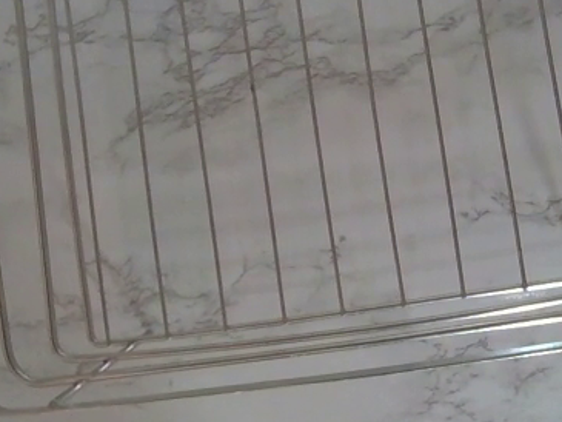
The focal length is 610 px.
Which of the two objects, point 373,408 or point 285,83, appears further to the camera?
point 285,83

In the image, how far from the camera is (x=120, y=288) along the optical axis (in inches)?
13.52

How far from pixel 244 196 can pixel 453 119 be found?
0.121 m

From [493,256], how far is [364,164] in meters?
0.085

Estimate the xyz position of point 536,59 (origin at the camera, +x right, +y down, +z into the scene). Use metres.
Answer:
(0.138, -0.082, 0.317)

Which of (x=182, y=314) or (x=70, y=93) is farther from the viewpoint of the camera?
(x=70, y=93)

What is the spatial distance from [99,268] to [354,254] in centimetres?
14.2

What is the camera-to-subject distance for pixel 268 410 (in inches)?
12.70

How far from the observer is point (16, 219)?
358 mm

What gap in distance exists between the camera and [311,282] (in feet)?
1.067

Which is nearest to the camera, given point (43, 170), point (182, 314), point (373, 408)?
point (373, 408)

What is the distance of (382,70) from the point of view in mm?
330

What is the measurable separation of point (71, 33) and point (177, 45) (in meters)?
0.062

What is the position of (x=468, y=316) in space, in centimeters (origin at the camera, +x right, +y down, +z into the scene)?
(9.9, 5.6, 30.9)

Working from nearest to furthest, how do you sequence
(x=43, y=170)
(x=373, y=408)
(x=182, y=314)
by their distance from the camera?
1. (x=373, y=408)
2. (x=182, y=314)
3. (x=43, y=170)

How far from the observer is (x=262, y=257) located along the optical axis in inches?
13.05

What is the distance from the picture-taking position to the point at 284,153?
0.335 m

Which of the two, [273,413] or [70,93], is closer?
[273,413]

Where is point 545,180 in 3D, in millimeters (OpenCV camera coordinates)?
(141, -16, 309)

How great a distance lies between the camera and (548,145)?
1.021 feet

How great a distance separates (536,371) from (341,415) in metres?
0.106

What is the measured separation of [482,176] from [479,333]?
0.274 ft

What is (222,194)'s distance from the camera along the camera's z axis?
1.112 feet
